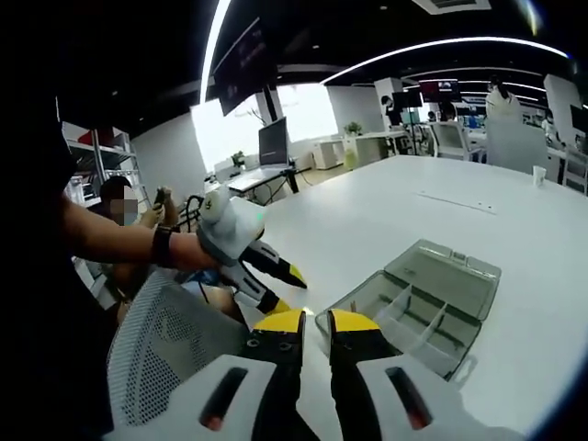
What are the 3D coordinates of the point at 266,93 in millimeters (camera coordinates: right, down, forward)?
(-220, -698, 848)

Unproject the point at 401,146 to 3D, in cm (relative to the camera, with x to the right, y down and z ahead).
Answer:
(215.6, -181.1, 390.3)

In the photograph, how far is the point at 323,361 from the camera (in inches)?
7.62

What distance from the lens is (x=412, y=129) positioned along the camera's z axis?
11.379 feet

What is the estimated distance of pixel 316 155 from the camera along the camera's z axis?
507.2cm

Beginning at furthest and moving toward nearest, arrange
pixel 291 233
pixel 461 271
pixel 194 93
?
pixel 194 93 → pixel 291 233 → pixel 461 271

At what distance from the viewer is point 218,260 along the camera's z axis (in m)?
0.221

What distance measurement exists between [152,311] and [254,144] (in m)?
4.862

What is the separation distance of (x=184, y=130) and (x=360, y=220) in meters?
4.867

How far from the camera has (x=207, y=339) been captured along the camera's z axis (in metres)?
0.191

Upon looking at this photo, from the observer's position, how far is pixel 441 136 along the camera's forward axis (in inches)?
65.20

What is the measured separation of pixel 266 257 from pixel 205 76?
387.9cm

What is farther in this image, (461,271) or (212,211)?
(461,271)

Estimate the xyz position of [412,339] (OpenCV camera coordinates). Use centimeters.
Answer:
(12.7, 14.0, 18.2)

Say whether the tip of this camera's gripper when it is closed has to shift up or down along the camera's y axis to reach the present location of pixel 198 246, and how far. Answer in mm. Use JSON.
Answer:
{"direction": "up", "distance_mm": 26}

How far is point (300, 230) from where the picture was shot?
1.759 feet

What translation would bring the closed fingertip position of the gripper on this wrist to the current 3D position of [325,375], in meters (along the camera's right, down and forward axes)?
(0.009, 0.120, 0.048)

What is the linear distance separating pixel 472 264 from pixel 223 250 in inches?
13.90

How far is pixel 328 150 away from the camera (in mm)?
4859

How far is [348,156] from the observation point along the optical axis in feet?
14.006

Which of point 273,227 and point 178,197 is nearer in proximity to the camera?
point 273,227

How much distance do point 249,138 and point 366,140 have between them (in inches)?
109.84

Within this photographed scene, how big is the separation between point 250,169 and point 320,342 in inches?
115.66

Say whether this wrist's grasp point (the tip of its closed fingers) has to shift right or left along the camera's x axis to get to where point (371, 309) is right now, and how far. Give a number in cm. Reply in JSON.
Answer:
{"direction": "right", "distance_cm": 7.8}

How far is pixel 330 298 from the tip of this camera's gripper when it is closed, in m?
0.175

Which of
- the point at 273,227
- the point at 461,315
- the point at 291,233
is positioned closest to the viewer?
the point at 461,315

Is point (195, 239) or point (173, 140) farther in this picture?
point (173, 140)
